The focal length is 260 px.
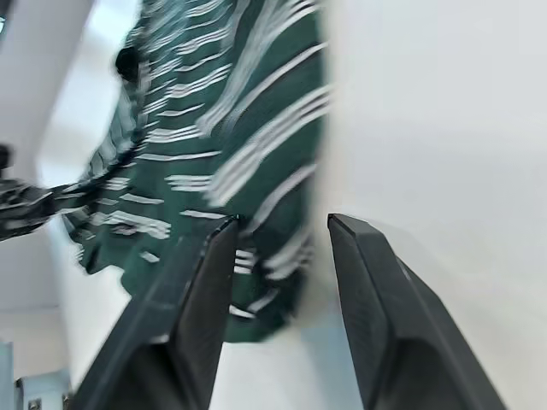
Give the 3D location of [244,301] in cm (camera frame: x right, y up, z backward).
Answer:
(-1.3, -3.5, -10.4)

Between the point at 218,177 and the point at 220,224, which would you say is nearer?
the point at 220,224

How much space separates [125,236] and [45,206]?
6.29 inches

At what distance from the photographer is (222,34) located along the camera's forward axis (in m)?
0.155

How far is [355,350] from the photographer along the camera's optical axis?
71 millimetres

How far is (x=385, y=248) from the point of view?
6.9cm

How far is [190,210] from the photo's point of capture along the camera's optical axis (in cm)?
13.6

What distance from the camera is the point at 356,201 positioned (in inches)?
3.69

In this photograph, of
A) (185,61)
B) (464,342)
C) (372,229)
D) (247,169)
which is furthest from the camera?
(185,61)

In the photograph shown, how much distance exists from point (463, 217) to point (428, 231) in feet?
0.033

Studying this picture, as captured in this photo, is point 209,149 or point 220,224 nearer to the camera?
point 220,224

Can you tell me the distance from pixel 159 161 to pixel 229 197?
89mm

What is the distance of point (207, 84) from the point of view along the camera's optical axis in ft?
0.504

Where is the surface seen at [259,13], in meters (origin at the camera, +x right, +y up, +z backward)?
(-0.009, 0.105, -0.134)

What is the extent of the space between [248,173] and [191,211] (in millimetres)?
45

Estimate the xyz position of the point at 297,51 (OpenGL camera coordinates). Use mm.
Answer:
(9, 68, -107)

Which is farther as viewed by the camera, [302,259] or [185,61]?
[185,61]

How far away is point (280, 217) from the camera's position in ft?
0.322

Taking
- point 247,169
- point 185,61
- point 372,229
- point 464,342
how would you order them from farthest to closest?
point 185,61 > point 247,169 > point 372,229 > point 464,342

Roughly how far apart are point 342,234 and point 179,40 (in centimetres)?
20.2

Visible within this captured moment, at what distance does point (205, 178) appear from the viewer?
5.08 inches

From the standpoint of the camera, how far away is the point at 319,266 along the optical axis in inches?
3.72

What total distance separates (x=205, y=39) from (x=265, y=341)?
0.182 metres
